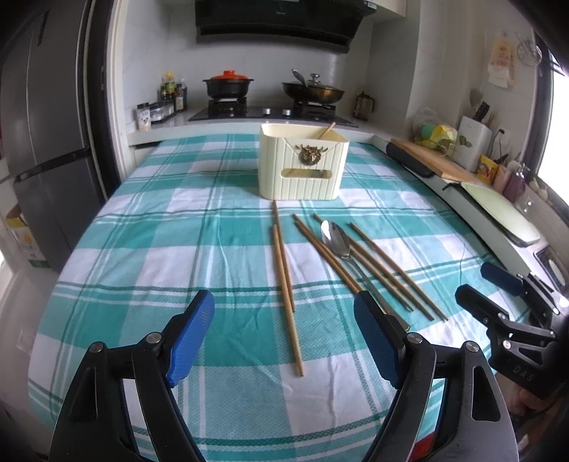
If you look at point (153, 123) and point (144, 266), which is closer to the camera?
point (144, 266)

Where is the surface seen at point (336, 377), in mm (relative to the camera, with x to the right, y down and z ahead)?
(52, 138, 177)

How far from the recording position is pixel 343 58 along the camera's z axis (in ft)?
3.356

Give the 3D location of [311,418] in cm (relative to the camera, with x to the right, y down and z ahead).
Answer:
(2.6, 16.3, 14.3)

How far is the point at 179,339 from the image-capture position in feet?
0.236

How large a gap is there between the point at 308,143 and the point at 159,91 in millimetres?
1085

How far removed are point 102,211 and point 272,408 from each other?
46.9 centimetres

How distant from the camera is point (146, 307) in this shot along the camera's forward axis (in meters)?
0.215

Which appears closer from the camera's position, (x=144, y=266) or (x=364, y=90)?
(x=144, y=266)

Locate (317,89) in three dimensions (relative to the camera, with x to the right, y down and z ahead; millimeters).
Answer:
(154, -656, 825)

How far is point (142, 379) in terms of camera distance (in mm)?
49

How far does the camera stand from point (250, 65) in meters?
1.002

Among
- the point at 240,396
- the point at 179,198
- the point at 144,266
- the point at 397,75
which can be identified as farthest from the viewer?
the point at 397,75

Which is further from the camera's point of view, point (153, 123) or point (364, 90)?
point (364, 90)

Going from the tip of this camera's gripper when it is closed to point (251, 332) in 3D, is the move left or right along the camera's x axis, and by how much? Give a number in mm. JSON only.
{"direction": "left", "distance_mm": 32}

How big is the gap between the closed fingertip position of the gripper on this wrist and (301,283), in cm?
14.3

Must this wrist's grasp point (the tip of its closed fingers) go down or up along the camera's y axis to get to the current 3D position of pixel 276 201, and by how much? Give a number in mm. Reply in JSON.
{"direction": "up", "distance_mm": 100}

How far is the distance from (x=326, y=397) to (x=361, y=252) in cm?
22.0

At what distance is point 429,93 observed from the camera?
2.490 feet

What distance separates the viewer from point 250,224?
0.355 meters

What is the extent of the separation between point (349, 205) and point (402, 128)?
0.824 meters

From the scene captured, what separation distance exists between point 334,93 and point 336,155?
0.736 m

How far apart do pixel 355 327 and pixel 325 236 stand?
0.478 ft

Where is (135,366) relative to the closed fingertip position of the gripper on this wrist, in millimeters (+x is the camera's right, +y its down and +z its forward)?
(-51, 11, -77)

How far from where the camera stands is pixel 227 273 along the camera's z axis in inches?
10.75

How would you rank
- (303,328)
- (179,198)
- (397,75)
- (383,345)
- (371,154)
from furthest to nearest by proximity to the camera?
(397,75) > (371,154) > (179,198) > (303,328) > (383,345)

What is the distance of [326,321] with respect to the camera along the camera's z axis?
22.9 cm
